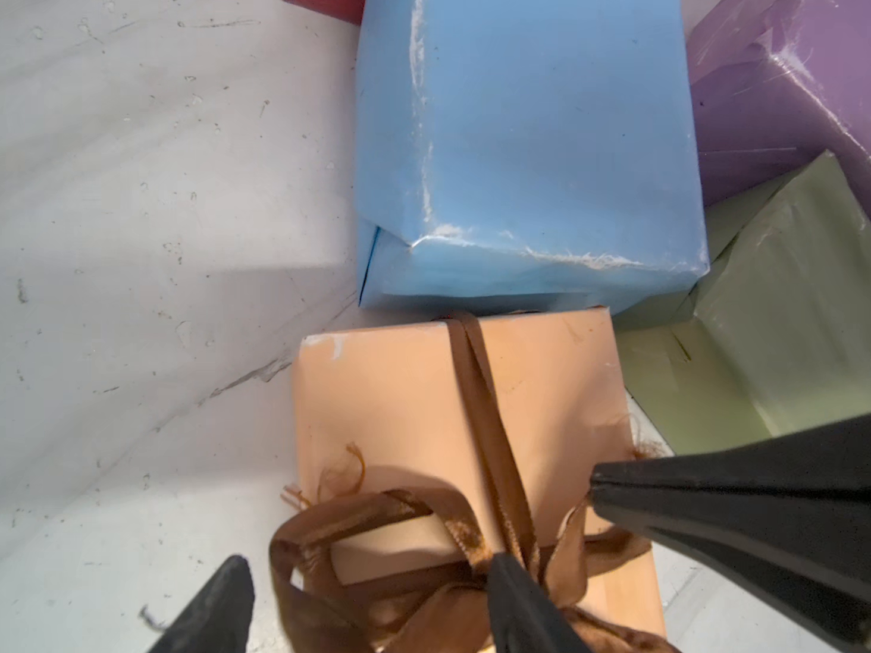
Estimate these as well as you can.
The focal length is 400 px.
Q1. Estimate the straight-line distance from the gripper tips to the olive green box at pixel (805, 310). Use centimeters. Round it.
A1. about 23 cm

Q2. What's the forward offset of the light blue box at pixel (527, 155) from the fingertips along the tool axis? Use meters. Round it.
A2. about 0.10 m

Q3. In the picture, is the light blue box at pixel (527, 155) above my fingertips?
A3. yes

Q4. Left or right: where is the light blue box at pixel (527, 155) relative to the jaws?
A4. right

